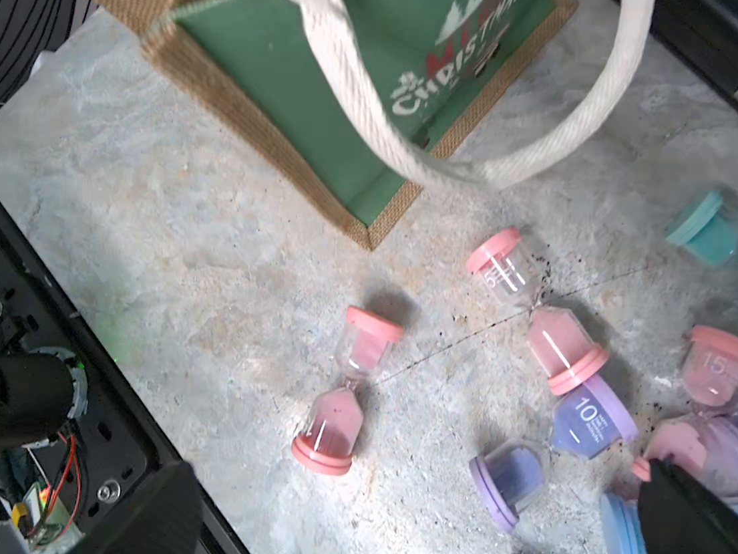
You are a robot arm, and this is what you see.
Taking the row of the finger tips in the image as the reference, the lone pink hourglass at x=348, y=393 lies above it.
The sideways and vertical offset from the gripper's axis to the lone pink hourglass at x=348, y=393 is 4.9 centimetres to the left and 15.1 centimetres down.
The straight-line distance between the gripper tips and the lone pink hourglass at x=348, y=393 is 23.9 centimetres.
